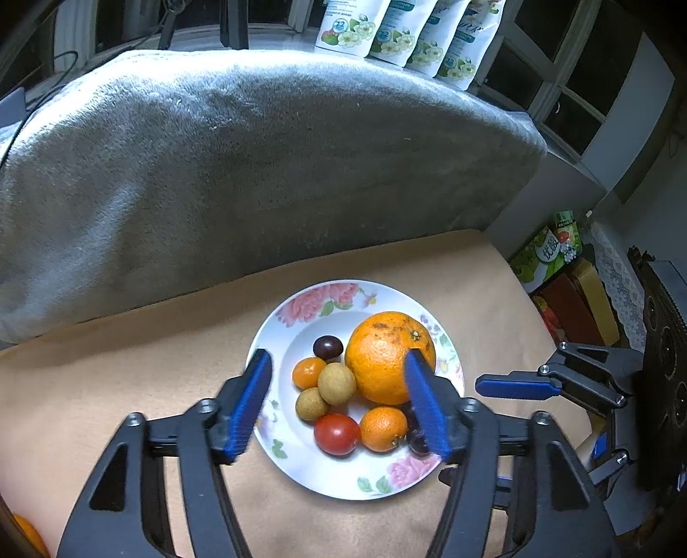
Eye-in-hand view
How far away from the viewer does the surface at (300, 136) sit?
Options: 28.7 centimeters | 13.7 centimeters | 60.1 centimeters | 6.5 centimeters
13.7 centimeters

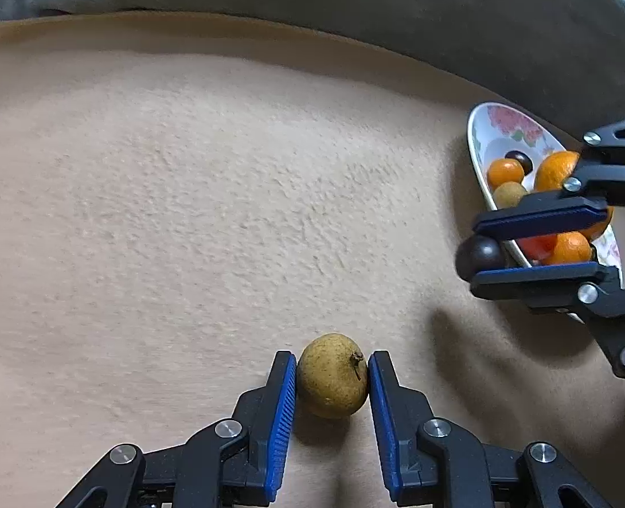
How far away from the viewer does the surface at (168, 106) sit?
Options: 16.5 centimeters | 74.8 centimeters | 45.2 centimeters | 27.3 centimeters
16.5 centimeters

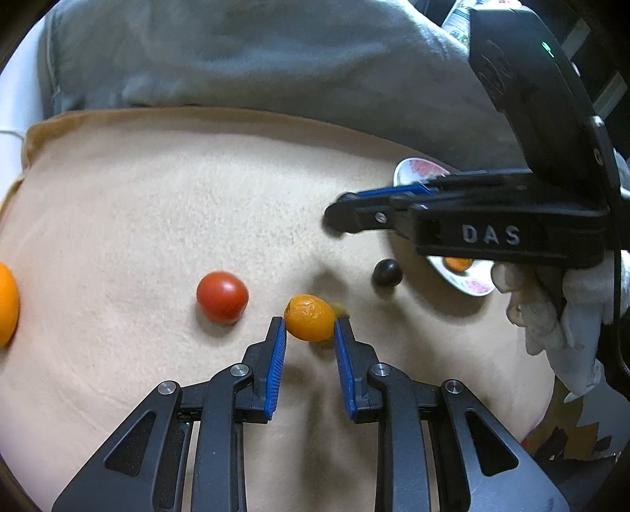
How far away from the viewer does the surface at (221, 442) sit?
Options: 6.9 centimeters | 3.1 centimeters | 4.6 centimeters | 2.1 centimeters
4.6 centimeters

